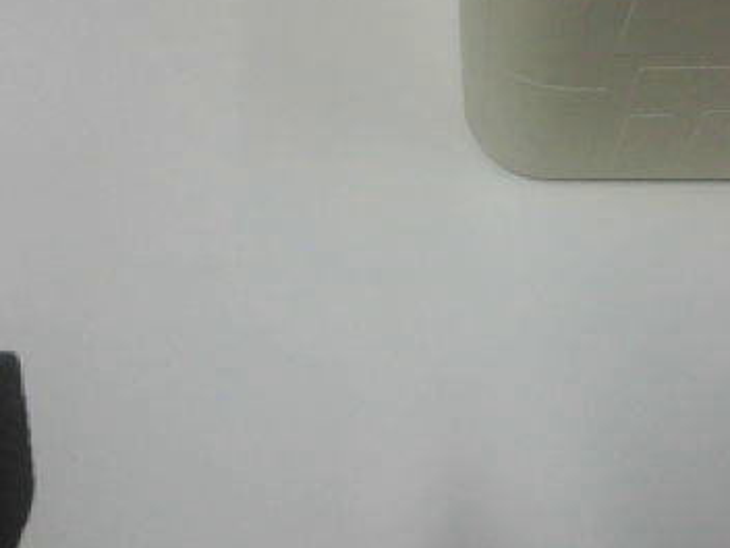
**Which lies at the greater depth: the point at column 183, row 515 or the point at column 305, row 52? Format: JSON**
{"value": "point at column 305, row 52"}

**Which lies at the greater depth: the point at column 266, row 152 or the point at column 274, row 492? Format: JSON**
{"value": "point at column 266, row 152"}

**How much distance separates the camera from the point at column 693, row 322 (m)? Format: JSON**
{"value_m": 0.371}

**need distance the point at column 504, row 214 to the point at column 305, row 52
Measure in m. Format: JSON**
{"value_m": 0.110}

